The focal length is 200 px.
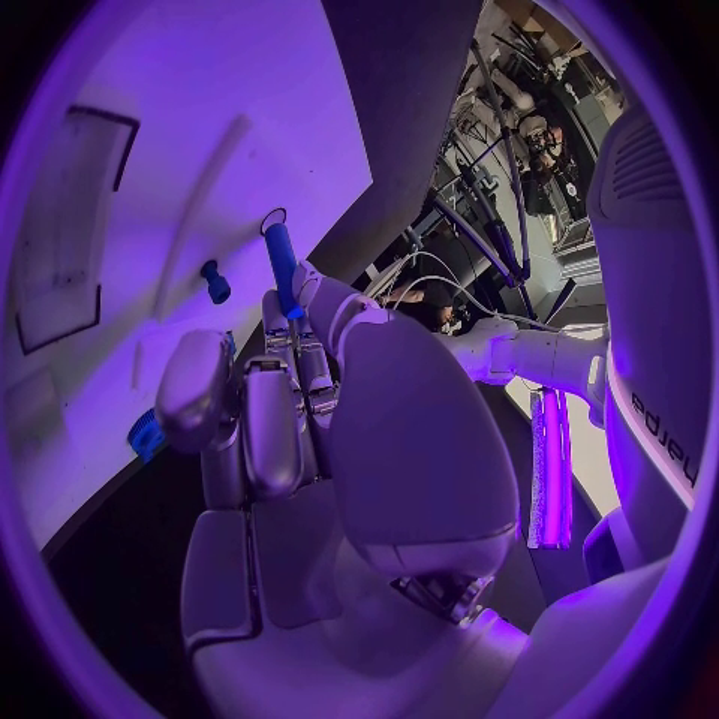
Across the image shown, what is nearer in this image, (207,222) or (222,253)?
(207,222)

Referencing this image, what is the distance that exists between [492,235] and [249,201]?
2.382 ft

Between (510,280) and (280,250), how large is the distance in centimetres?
67.7

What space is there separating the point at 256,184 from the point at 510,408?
2558 millimetres

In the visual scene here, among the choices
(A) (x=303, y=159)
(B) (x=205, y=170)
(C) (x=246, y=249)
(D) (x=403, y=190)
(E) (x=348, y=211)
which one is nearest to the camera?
(B) (x=205, y=170)

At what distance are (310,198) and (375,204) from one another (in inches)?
6.00

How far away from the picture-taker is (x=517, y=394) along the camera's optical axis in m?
1.797

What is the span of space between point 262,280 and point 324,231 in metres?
0.078

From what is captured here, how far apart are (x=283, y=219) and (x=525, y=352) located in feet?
1.451

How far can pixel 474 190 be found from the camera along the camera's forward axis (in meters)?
0.472

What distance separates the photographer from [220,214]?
80 mm

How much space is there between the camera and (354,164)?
0.137m

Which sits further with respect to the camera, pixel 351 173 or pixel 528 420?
pixel 528 420

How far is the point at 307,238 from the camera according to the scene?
0.181 m

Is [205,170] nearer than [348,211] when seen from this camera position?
Yes

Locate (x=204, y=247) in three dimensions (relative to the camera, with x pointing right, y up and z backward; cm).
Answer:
(-8.2, 4.9, -8.7)

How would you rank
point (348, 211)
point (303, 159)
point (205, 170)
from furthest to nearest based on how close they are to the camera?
point (348, 211), point (303, 159), point (205, 170)

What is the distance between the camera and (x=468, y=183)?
470mm

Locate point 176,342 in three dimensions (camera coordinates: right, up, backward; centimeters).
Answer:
(-13.8, 1.0, -12.1)

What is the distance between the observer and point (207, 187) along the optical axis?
2.50 inches

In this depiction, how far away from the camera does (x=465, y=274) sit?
1313 millimetres

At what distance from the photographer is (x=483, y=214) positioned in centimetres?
53.6

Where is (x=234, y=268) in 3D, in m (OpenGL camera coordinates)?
(-0.085, 0.051, -0.123)
